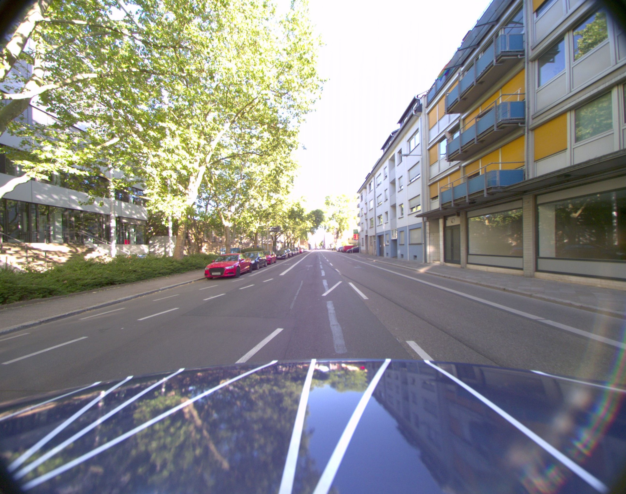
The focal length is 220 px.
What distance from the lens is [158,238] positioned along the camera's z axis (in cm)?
3689

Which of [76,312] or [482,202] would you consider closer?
[76,312]

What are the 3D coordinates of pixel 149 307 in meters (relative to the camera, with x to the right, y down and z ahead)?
(-5.23, 1.85, 6.96)

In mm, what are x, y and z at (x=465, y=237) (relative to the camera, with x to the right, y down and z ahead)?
(8844, -707, 12873)

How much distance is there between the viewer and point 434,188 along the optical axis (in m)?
16.2

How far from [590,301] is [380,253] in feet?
85.3

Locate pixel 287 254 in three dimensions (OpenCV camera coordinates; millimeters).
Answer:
(-4073, 721, 33868)

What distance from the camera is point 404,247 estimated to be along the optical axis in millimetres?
21965

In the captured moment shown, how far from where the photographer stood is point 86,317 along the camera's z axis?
20.4 ft

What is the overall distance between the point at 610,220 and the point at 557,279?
9.79m

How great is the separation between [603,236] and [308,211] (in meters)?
42.3

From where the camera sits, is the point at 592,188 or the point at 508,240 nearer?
the point at 592,188

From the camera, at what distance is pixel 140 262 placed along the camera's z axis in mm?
12273

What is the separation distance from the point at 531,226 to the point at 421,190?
9980 millimetres

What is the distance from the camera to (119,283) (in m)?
9.64

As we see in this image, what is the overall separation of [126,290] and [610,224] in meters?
25.7

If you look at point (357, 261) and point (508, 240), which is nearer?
point (508, 240)

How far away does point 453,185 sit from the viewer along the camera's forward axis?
37.7 feet

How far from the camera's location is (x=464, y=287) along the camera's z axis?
29.2ft

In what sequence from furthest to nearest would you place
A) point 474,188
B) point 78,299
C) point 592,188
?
point 474,188 → point 78,299 → point 592,188

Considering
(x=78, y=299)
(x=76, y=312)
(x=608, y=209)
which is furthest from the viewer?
(x=608, y=209)

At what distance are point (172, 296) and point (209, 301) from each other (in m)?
2.34

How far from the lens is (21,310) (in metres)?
6.39
